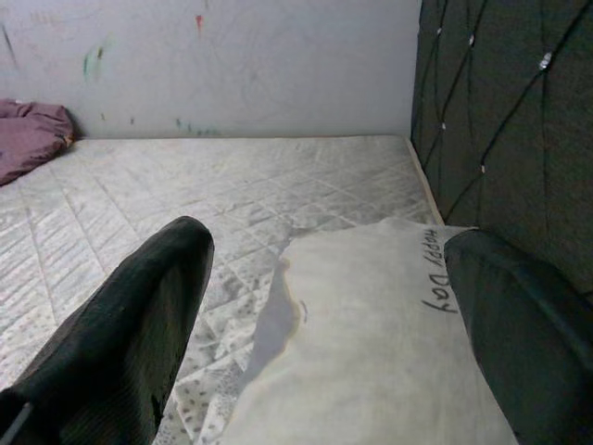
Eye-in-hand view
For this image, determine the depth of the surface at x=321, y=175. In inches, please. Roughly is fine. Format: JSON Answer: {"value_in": 41}
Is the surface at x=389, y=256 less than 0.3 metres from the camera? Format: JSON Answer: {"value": false}
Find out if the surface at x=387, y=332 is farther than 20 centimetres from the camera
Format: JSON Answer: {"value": true}
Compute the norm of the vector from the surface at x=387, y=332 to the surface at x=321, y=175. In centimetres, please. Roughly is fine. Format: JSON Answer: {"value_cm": 72}
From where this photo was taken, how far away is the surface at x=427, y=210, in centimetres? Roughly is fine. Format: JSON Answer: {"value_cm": 84}
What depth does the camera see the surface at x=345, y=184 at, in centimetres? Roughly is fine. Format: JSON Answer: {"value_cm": 98}
